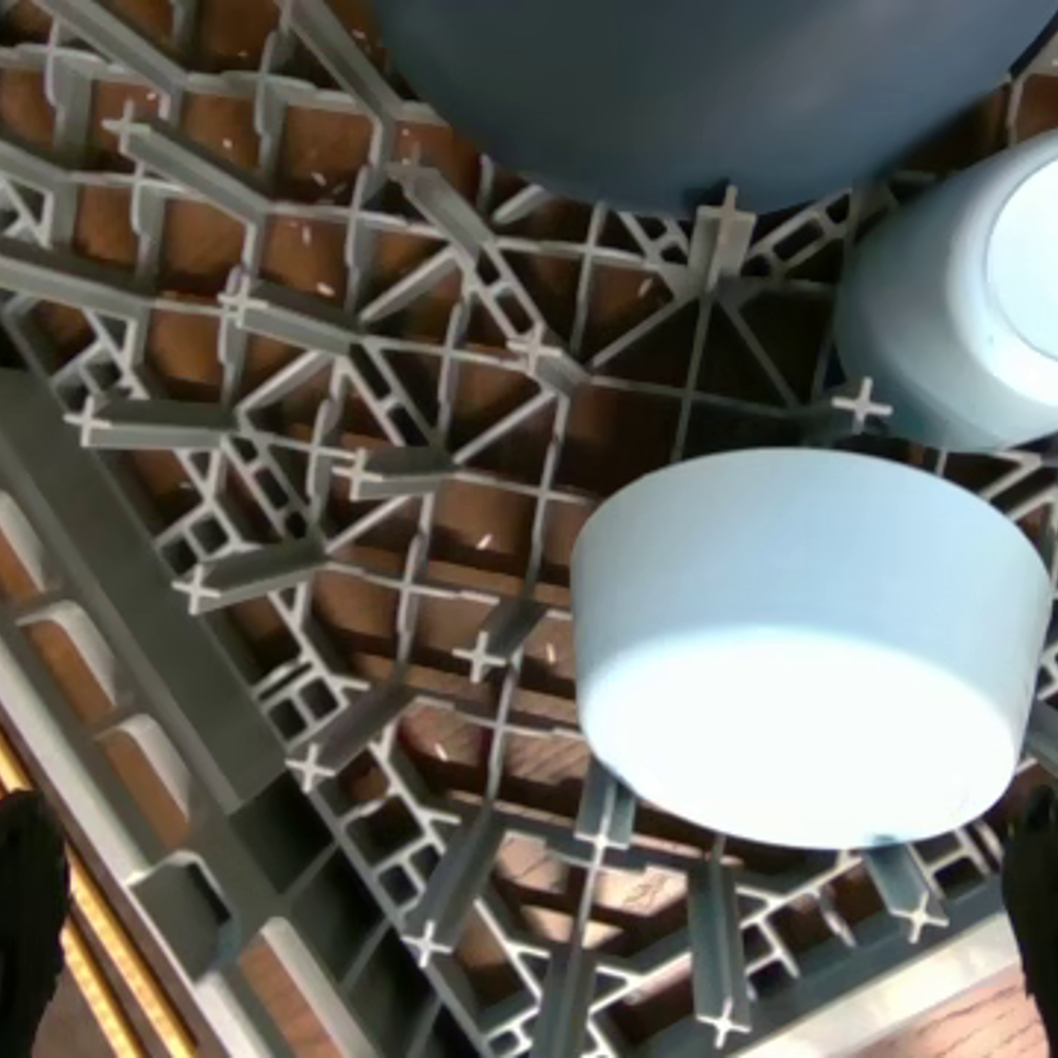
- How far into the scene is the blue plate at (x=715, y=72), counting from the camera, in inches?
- approximately 7.9 inches
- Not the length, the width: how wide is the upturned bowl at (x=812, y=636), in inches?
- approximately 4.0 inches
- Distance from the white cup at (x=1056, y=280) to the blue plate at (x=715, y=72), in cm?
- approximately 8.1 centimetres
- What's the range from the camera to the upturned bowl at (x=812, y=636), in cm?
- approximately 18.9 centimetres
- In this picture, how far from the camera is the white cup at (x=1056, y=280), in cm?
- approximately 18.9 centimetres
